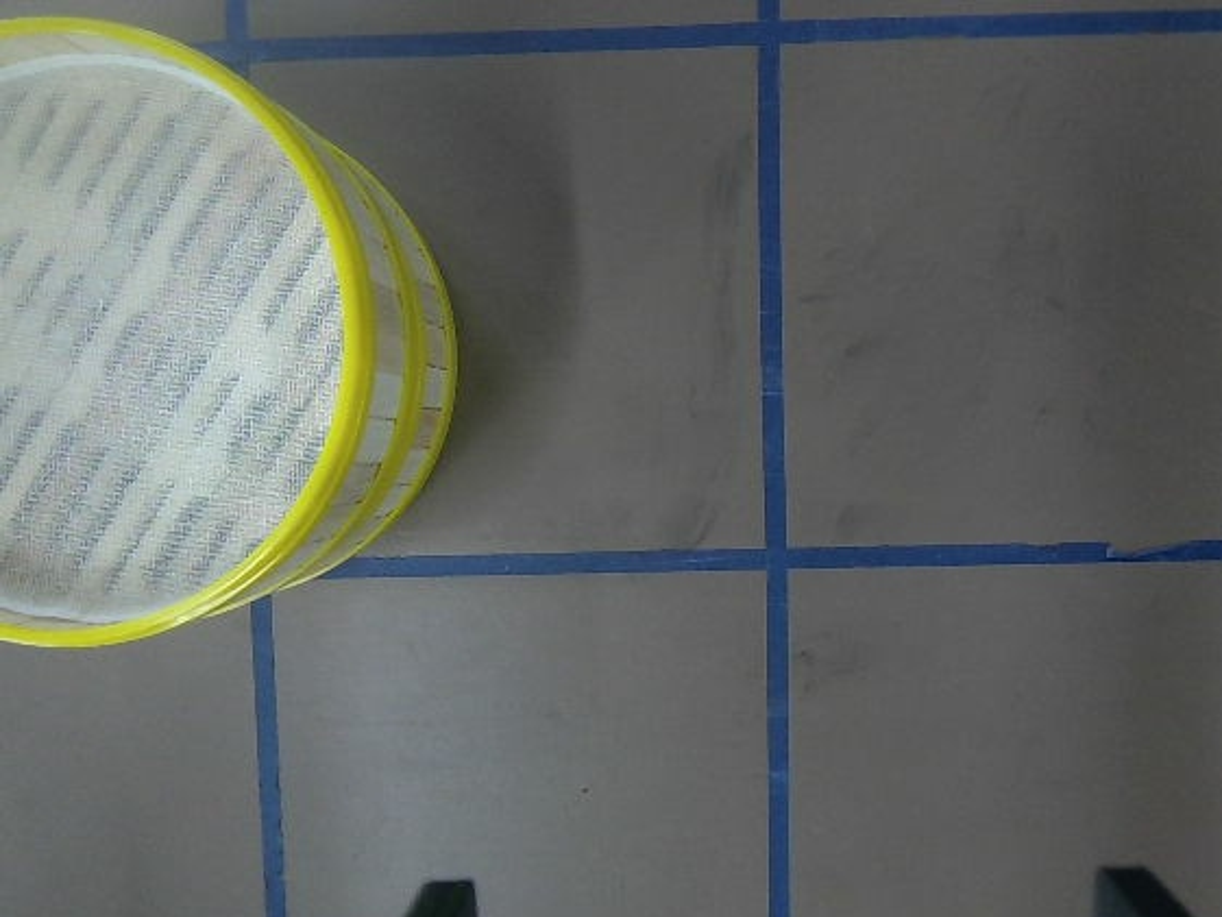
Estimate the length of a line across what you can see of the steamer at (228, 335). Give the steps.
Physical size ≈ 18.4 cm
Edges: (228, 70), (228, 610)
Size in pixels = 610 - 70 = 540 px
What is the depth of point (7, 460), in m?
0.381
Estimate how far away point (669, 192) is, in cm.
45.5
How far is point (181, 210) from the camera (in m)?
0.375
